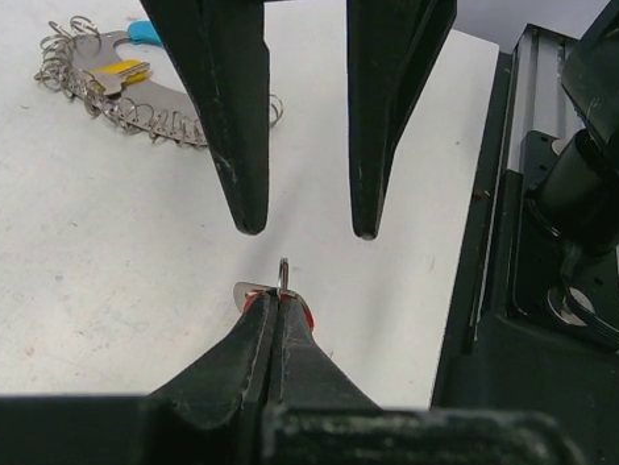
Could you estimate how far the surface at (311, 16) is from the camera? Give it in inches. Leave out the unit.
20.1
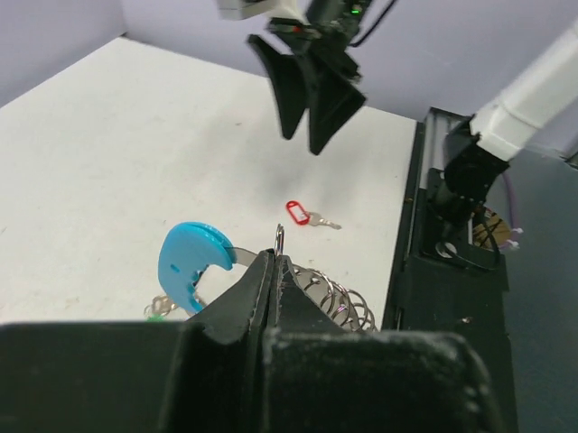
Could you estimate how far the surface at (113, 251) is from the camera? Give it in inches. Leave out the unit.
17.9
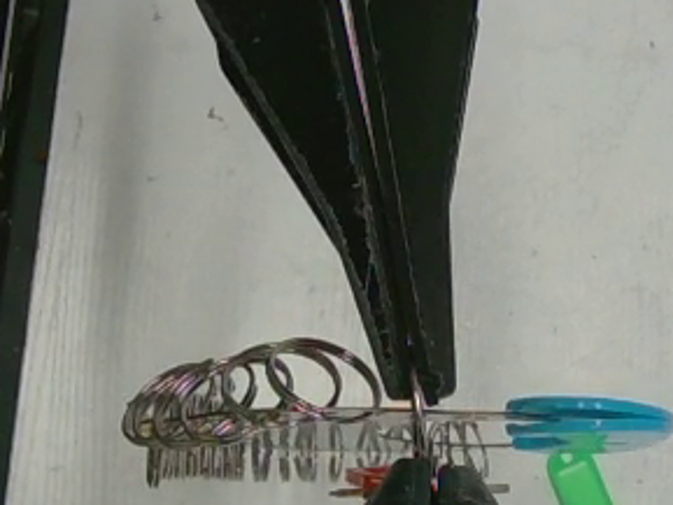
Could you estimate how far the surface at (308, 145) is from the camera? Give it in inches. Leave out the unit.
5.5
